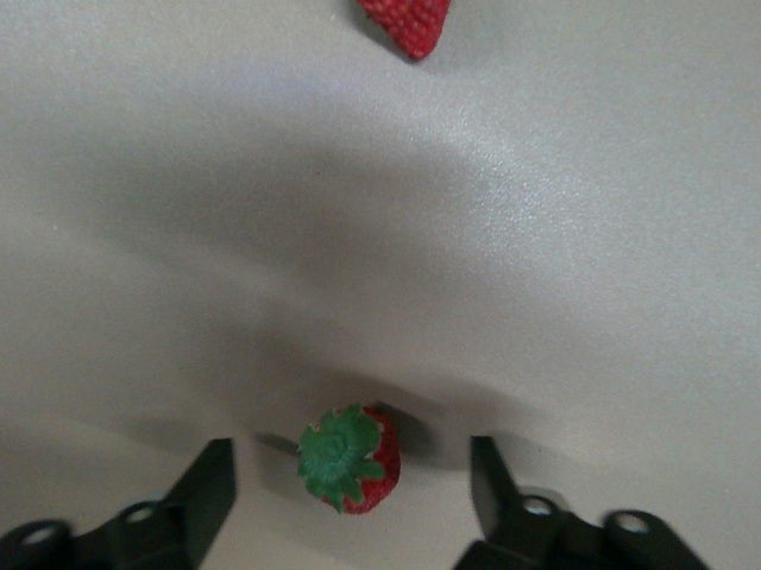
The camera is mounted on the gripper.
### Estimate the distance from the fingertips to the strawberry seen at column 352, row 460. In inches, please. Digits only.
1.3

